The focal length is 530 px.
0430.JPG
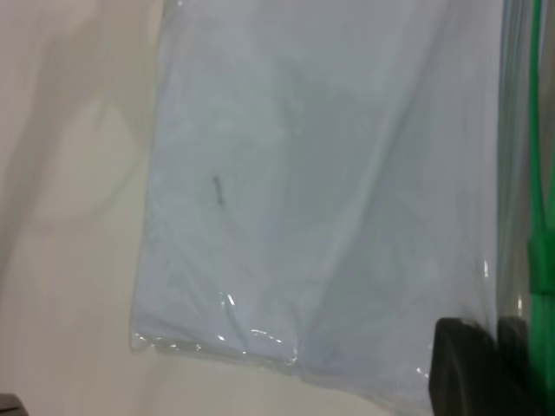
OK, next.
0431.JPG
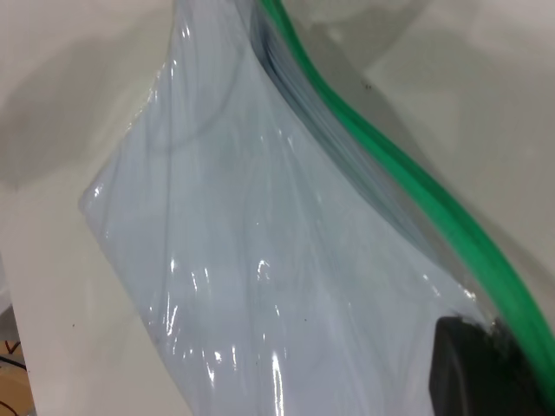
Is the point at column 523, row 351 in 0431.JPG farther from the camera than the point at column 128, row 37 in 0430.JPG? No.
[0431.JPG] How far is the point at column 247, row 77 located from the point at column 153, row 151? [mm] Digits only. 81
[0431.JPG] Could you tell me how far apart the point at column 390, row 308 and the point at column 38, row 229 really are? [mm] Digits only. 310
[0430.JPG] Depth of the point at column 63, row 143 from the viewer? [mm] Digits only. 381
